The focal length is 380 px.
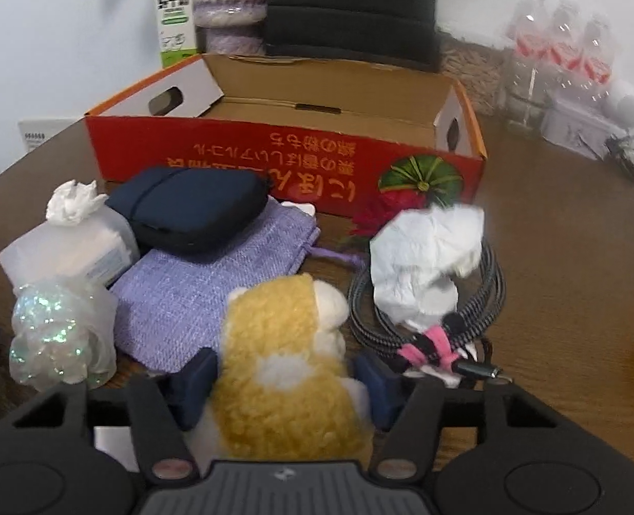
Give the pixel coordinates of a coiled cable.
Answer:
(480,307)

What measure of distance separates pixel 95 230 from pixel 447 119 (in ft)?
1.176

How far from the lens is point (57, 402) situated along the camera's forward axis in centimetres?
7.0

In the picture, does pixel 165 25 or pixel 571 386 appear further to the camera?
pixel 165 25

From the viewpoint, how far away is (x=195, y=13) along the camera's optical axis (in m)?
0.526

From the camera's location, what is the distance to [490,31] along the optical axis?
0.514 metres

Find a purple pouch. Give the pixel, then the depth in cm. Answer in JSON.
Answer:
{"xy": [203, 286], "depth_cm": 20.8}

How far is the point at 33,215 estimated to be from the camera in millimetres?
288

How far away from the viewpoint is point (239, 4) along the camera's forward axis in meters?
0.502

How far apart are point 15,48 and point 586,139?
1.439m

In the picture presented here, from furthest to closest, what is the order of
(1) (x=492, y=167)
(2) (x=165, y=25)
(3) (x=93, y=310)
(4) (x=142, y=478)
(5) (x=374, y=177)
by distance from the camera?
(2) (x=165, y=25), (1) (x=492, y=167), (5) (x=374, y=177), (3) (x=93, y=310), (4) (x=142, y=478)

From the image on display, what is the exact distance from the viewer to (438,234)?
18.7cm

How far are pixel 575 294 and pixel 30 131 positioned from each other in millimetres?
1446

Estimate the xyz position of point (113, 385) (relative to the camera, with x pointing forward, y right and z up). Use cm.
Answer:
(17.1, -10.6, -6.7)

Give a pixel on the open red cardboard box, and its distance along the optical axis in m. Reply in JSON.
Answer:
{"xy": [285, 152], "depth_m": 0.264}

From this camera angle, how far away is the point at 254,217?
0.222 m

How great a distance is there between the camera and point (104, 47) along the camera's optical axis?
724 millimetres

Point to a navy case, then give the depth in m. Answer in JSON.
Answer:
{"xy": [193, 209], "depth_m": 0.208}

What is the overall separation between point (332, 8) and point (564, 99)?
0.373 metres

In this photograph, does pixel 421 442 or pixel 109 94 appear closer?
pixel 421 442

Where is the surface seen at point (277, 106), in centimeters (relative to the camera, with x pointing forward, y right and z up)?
(47.2, -4.9, 19.8)
